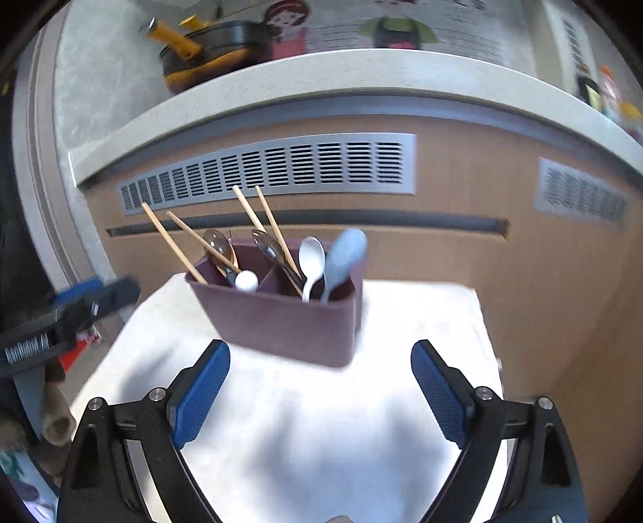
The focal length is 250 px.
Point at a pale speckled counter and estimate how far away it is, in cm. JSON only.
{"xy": [321, 76], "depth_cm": 22.4}
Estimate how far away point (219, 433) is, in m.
0.185
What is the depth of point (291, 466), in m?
0.159
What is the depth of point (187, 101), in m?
0.262
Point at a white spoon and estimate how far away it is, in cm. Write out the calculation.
Position in the image: (312, 257)
Endpoints: (312, 236), (312, 288)
Size in pixels = 288 - 236 = 52 px
Physical size ≈ 5.4 cm
Depth = focal length * physical size / size in pixels = 250 * 5.4 / 52 = 26.0 cm
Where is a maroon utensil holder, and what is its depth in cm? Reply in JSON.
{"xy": [281, 317], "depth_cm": 22.2}
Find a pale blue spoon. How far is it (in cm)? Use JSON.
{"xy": [345, 255], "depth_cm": 22.7}
